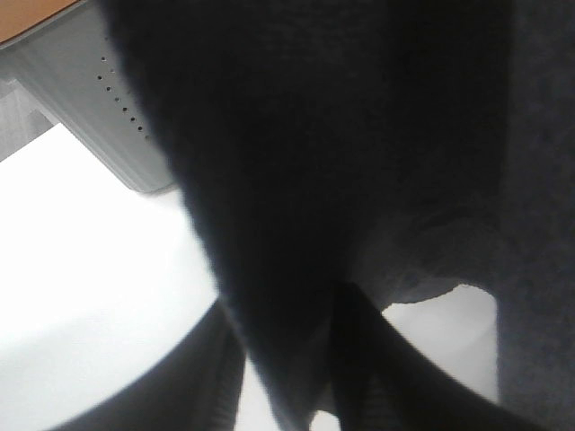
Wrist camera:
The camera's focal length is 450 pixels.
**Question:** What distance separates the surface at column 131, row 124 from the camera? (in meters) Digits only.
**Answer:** 0.342

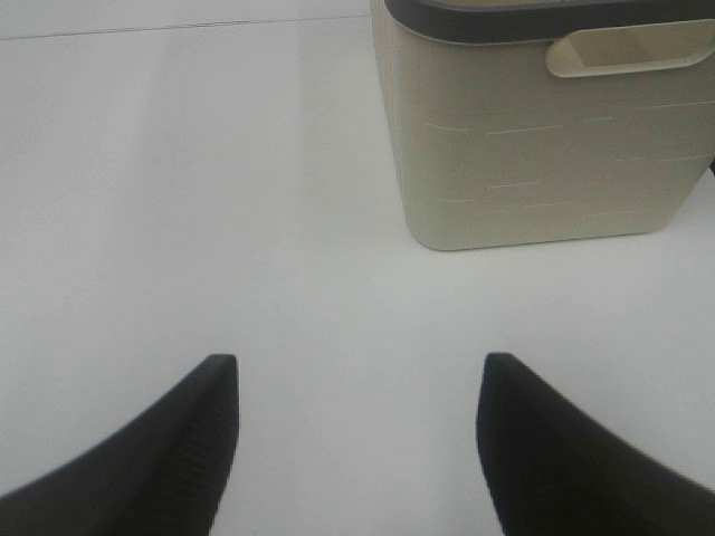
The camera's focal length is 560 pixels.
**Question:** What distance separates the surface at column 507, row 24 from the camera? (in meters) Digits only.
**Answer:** 0.280

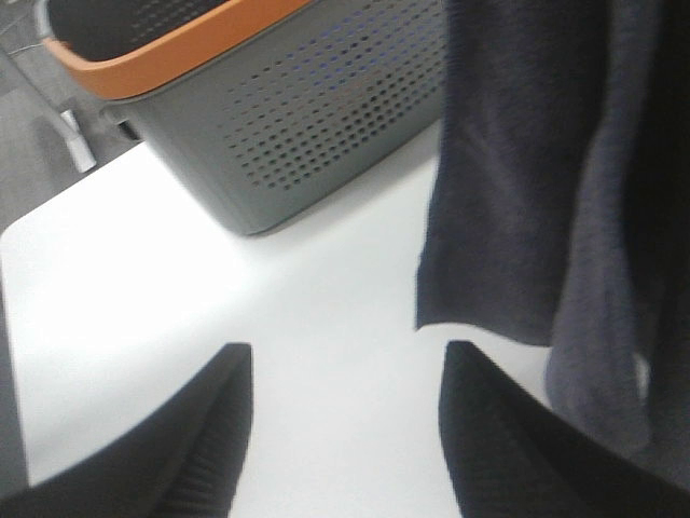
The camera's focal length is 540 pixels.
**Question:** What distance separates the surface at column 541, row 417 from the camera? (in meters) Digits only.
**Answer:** 0.086

